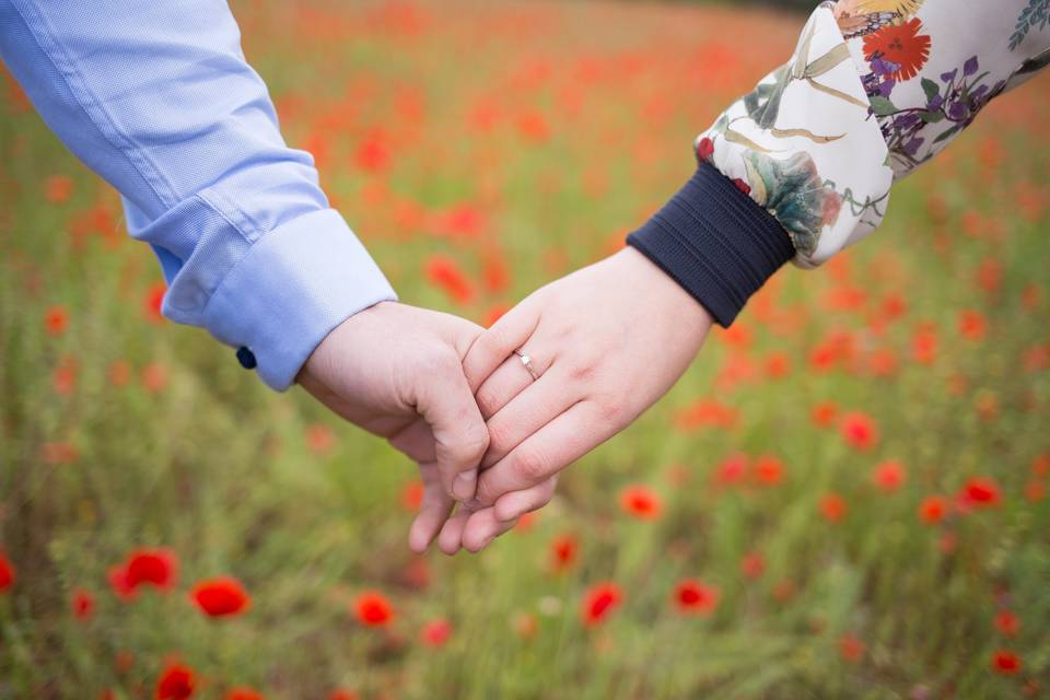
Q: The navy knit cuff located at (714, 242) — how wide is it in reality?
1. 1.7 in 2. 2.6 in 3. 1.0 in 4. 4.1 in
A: 2.
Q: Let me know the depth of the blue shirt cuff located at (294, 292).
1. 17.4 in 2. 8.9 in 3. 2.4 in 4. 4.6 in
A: 1.
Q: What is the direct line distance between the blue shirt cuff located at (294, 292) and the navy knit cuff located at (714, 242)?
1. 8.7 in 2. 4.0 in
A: 1.
